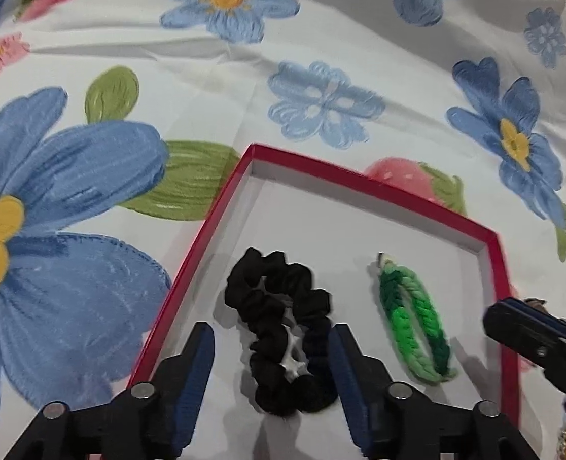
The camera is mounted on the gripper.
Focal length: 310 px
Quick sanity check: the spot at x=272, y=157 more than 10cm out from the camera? yep
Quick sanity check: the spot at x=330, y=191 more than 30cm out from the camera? nope
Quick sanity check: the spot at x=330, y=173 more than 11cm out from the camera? yep
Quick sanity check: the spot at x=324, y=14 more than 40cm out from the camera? nope
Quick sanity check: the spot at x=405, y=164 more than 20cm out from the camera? yep
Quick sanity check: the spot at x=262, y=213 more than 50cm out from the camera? nope
